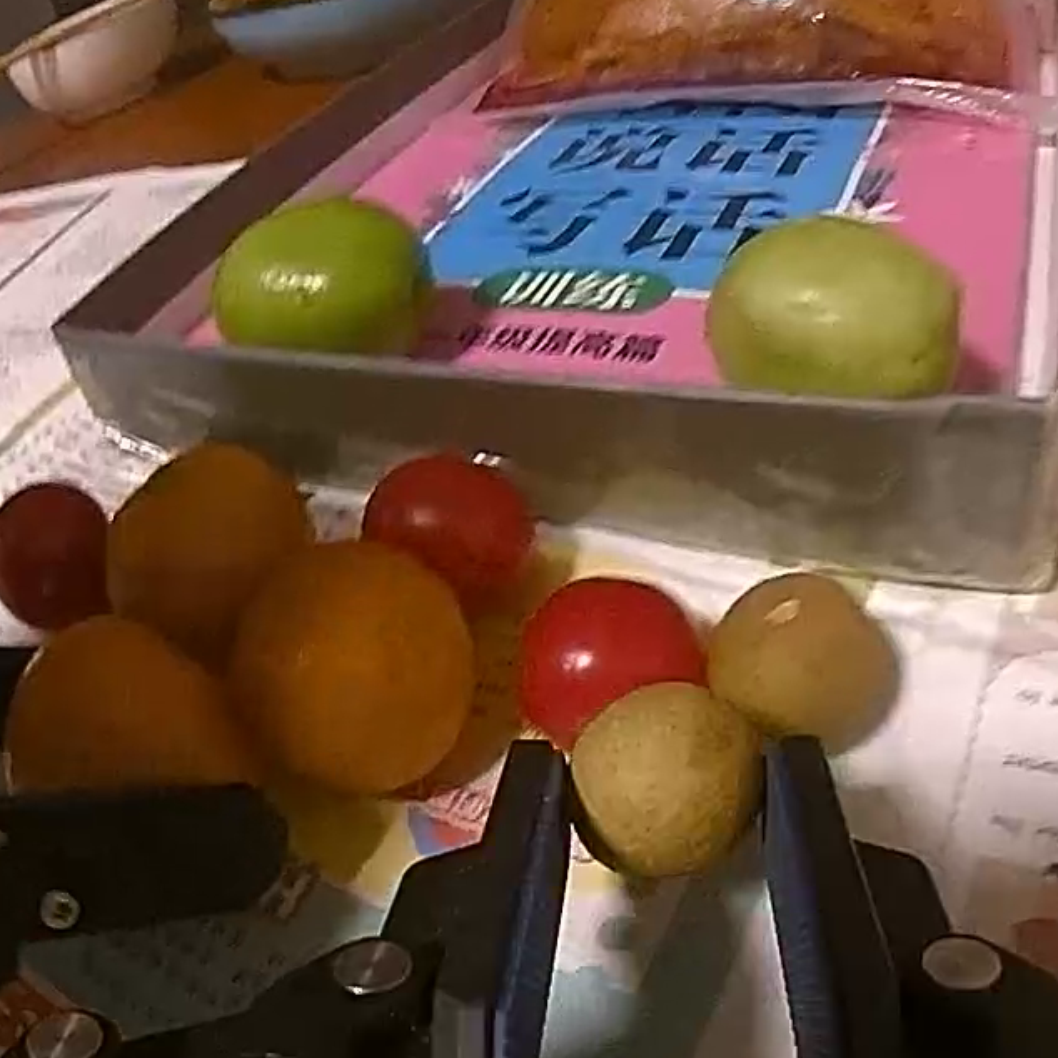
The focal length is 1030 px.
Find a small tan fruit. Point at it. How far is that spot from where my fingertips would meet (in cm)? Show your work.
Where the fingertips would meet: pixel (681, 786), depth ≈ 12.9 cm
Small tan fruit: pixel (666, 776), depth ≈ 11.9 cm
Forward = object depth - fingertip depth = 11.9 - 12.9 = -1.0 cm
Right of the fingertips ≈ -0.2 cm
Down from the fingertips ≈ -0.4 cm
Distance = √(forward² + right² + down²) = √((-1.0)² + (-0.2)² + (-0.4)²) = 1.1 cm
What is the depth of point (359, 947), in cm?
8.0
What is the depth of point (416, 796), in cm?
15.6
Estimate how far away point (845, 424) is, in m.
0.15
